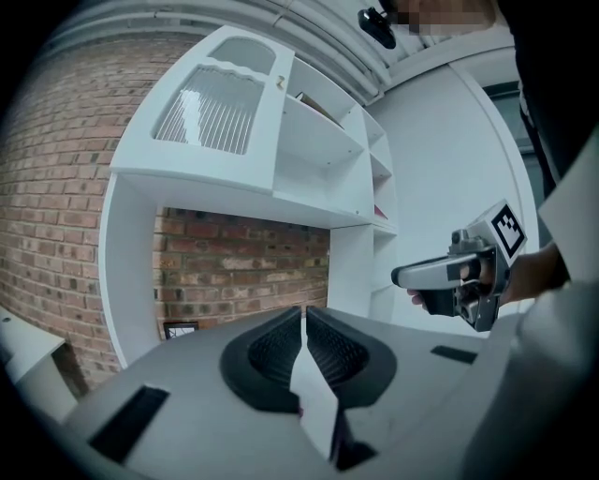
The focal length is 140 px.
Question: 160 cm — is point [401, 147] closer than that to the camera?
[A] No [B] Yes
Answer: B

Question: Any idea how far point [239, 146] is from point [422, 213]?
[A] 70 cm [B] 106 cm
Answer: B

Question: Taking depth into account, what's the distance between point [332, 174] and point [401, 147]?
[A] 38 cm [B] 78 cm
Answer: B

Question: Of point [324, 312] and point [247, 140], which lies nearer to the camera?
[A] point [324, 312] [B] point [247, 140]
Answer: A

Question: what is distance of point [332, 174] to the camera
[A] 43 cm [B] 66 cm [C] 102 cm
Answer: B

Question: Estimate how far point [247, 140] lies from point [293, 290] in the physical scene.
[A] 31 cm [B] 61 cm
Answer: B

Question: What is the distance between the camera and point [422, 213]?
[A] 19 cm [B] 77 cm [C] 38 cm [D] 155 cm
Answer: B

